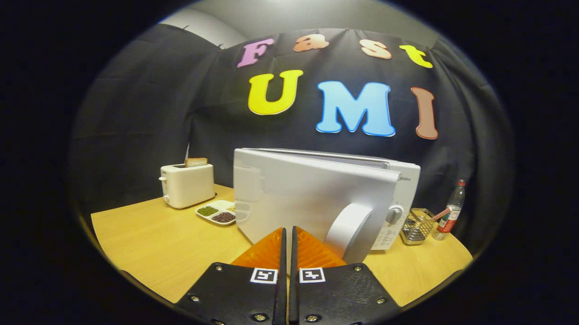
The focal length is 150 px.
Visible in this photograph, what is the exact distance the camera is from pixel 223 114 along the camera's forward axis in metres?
0.777

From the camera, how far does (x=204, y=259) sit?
0.213 metres

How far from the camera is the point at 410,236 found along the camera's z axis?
26.8 centimetres

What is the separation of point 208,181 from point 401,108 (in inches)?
35.87

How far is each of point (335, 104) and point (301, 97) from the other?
16.1cm

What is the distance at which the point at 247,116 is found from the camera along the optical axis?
734 millimetres

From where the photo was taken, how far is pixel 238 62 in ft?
2.549

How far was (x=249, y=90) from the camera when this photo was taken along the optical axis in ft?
2.406

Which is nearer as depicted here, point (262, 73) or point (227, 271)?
point (227, 271)

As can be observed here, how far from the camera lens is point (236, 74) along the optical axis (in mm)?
767

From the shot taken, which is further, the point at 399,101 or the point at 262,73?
the point at 262,73

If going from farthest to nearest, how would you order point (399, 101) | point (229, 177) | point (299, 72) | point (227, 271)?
point (229, 177) → point (299, 72) → point (399, 101) → point (227, 271)

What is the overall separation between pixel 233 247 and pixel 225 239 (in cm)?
4.2

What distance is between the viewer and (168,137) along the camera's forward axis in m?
0.697

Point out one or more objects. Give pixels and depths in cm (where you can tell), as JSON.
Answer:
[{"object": "bottle", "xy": [454, 207]}, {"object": "toaster", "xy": [187, 183], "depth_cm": 45.5}, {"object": "tabletop", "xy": [167, 246]}, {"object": "microwave", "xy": [325, 195]}, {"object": "rounded handle", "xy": [350, 232]}, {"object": "wire basket", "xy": [417, 226]}]

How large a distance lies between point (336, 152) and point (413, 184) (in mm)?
404

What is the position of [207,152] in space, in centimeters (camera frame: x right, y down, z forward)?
(-50.0, -7.2, 82.8)

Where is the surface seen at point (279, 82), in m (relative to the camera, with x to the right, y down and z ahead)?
(-0.055, -0.474, 0.684)
